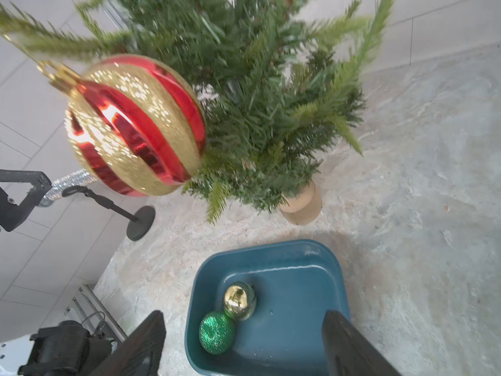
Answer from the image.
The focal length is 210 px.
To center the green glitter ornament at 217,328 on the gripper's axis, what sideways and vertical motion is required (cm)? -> Move the gripper 4.1cm to the left and 23.2cm down.
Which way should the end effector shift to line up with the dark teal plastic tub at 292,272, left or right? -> That's right.
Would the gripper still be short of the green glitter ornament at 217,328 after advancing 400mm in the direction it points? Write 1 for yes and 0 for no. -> 0
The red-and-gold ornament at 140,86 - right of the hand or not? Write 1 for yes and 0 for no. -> 0
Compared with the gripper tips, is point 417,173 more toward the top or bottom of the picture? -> Point 417,173 is nearer the top of the picture than the gripper tips.
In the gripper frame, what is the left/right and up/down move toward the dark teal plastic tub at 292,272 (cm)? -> Aligning the claw with the dark teal plastic tub at 292,272 in the gripper's frame takes 8.4cm to the right and 17.8cm down.
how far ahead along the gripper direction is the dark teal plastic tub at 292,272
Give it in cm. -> Approximately 20.9cm.
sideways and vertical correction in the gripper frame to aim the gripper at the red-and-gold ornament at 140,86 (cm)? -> The in-plane displacement from the gripper axis to the red-and-gold ornament at 140,86 amounts to 5.1cm to the left and 8.8cm up.
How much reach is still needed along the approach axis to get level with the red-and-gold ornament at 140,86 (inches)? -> Estimated 2.1in.
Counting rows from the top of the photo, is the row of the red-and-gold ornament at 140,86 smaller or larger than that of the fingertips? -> The row number is smaller for the red-and-gold ornament at 140,86.
